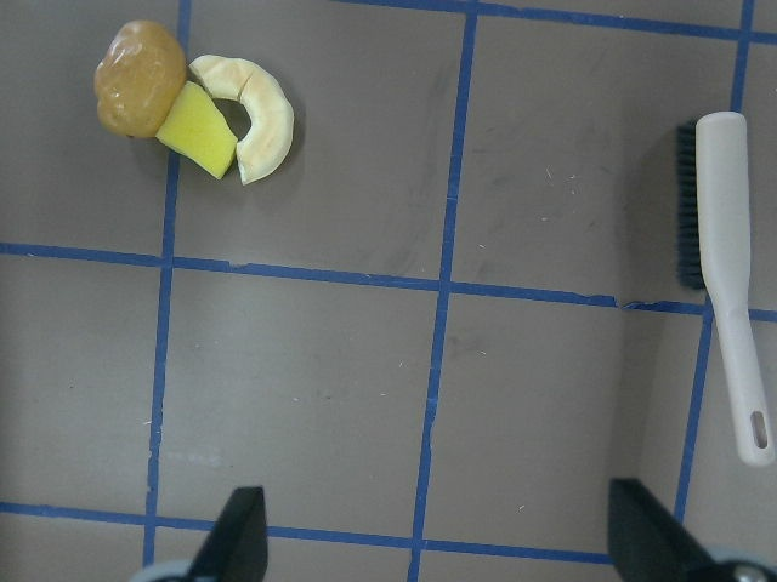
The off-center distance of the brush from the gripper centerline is 25 centimetres right.
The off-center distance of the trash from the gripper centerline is 17 centimetres left.
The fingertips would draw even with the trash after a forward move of 31 centimetres.
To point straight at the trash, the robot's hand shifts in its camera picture up.
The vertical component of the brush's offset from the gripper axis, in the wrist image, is 4 centimetres up.
